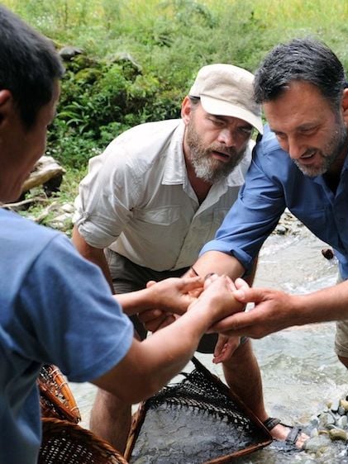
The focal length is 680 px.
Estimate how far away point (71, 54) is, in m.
9.906
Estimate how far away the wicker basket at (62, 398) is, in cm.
292.4
